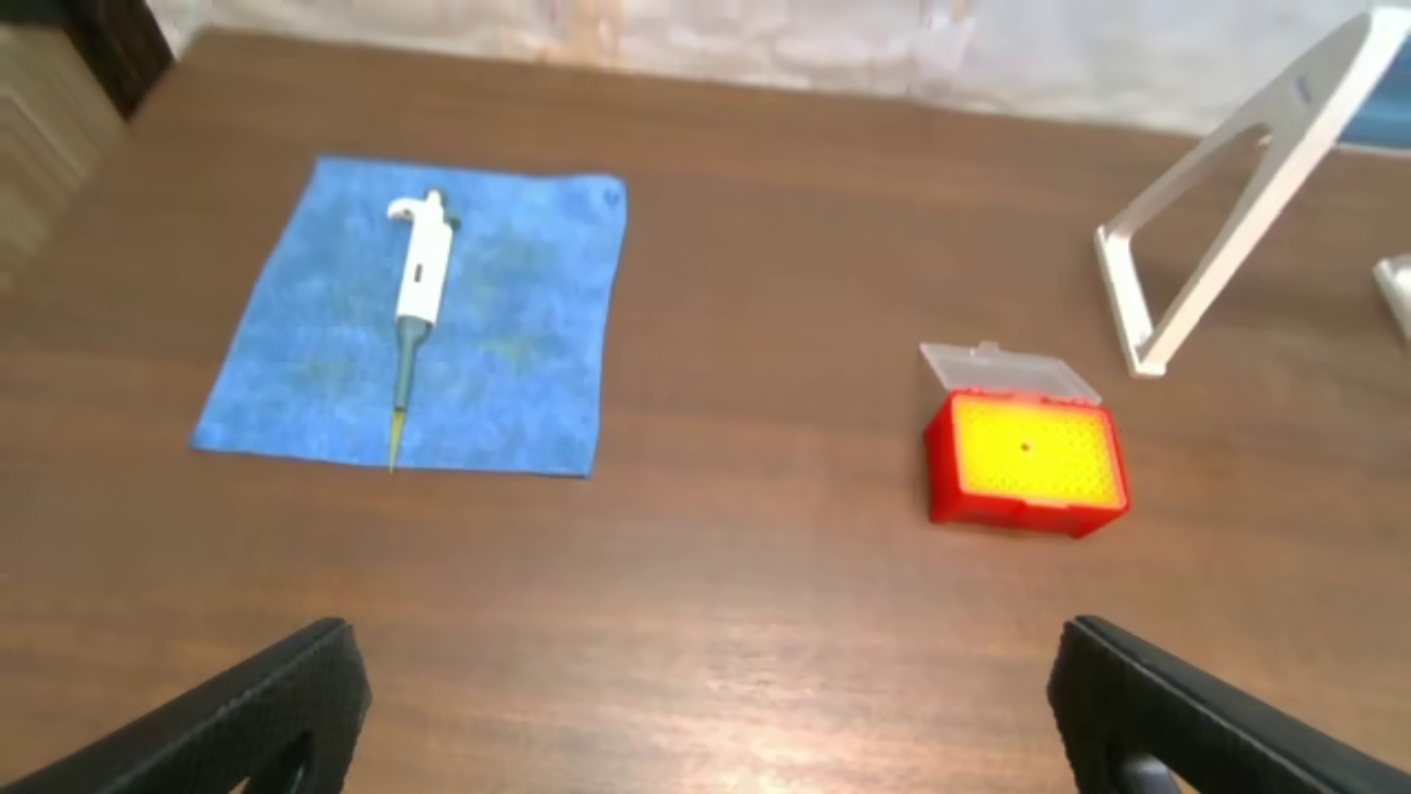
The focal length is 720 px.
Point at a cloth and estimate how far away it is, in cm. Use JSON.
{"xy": [519, 331], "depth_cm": 59.7}
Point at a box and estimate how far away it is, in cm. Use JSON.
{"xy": [1026, 459], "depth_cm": 50.2}
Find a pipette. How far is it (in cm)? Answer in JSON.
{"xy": [415, 279], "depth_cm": 59.1}
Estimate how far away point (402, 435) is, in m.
0.542
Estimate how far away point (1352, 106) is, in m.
0.446
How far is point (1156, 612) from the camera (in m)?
0.513
